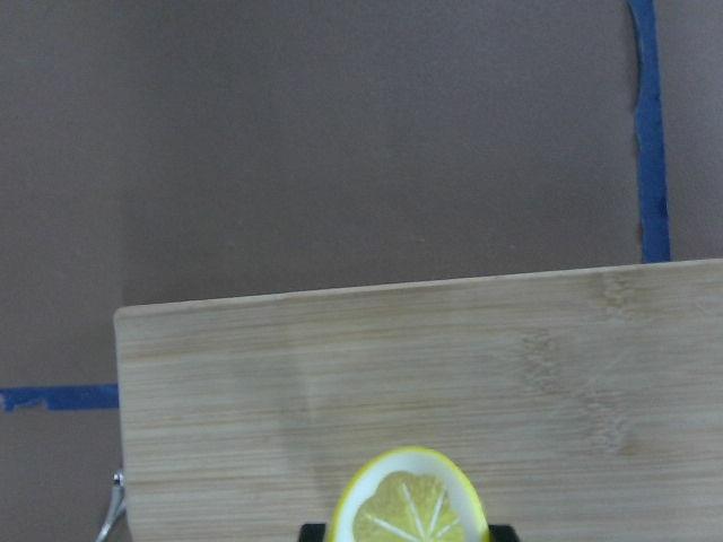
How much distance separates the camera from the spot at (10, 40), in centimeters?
22.4 cm
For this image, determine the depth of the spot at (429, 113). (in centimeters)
20.9 cm
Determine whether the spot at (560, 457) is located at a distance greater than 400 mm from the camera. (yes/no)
No
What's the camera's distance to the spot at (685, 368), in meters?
0.185 m
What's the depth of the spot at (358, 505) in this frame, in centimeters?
14.8 cm
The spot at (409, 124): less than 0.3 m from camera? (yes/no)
Yes
